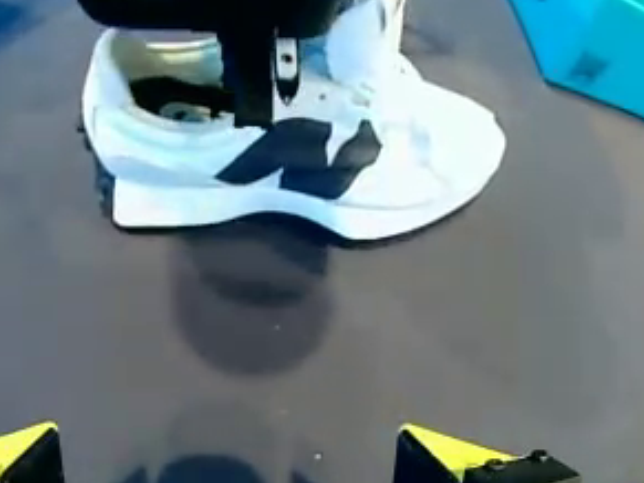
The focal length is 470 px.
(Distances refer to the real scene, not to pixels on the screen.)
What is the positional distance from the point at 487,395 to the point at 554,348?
0.074 metres

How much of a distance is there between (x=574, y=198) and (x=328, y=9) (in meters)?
0.322

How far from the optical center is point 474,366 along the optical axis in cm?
30.7

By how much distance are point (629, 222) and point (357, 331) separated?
0.318 meters

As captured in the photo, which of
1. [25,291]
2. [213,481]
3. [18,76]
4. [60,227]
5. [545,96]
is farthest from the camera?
[545,96]

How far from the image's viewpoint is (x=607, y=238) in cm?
38.3

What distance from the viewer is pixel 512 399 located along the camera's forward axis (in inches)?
11.90

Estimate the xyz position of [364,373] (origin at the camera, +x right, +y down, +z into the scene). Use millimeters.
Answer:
(29, 83, 291)

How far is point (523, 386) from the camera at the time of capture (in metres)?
0.308

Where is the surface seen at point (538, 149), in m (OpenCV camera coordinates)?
(0.209, -0.087, 0.405)

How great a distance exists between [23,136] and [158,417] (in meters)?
0.248

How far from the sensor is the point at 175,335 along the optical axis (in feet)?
0.908

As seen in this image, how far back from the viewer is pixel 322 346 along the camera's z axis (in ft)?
0.959

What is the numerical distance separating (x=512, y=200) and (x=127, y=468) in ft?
1.152

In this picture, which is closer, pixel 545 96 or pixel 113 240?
pixel 113 240

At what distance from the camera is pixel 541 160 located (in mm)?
400

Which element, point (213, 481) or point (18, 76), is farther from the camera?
point (18, 76)

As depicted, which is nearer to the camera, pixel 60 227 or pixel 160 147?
pixel 160 147

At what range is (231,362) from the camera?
0.277 metres

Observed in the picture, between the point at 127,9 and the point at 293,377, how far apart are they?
8.82 inches

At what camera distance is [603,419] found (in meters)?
0.310

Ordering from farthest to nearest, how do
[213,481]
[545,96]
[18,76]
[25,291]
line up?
[545,96] → [18,76] → [25,291] → [213,481]

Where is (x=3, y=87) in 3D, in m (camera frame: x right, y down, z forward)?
(-0.277, -0.145, 0.329)
